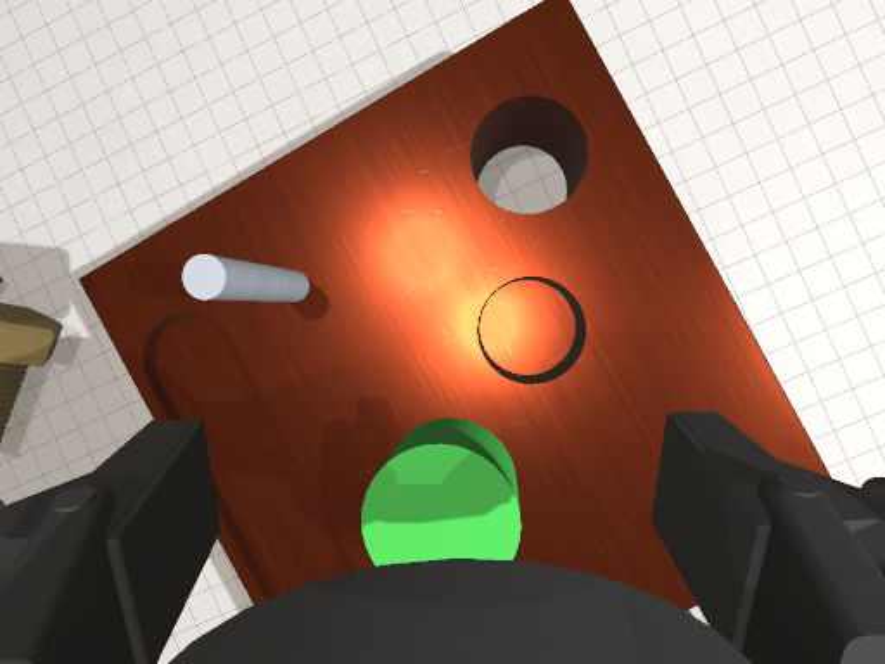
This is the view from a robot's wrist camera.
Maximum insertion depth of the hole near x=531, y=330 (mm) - 26 mm
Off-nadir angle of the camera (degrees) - 6°
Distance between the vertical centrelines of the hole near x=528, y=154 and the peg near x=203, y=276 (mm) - 87 mm
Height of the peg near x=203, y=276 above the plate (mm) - 59 mm
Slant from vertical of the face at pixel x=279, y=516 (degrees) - 90°
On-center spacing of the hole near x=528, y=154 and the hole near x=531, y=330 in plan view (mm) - 55 mm
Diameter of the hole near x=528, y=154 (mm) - 37 mm
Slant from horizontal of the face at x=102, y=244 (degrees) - 0°
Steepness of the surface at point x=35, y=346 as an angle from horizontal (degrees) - 60°
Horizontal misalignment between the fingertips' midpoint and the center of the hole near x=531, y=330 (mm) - 30 mm
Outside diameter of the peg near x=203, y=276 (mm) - 10 mm
